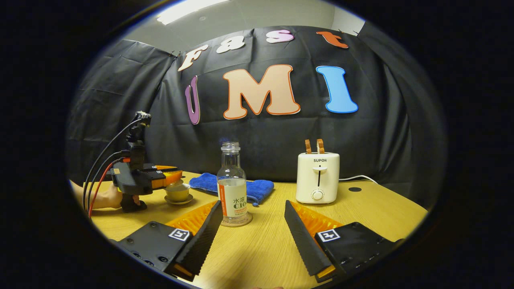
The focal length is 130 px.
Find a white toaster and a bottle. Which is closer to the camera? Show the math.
White toaster: pixel (318, 165), depth ~ 32.0 cm
Bottle: pixel (231, 177), depth ~ 25.5 cm
Depths: 25.5 < 32.0
Answer: bottle
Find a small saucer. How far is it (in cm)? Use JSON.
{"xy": [190, 196], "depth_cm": 36.3}
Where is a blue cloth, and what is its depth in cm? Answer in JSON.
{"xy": [259, 188], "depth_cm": 44.1}
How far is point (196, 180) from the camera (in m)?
0.51
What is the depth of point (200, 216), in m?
0.10
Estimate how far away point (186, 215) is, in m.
0.10
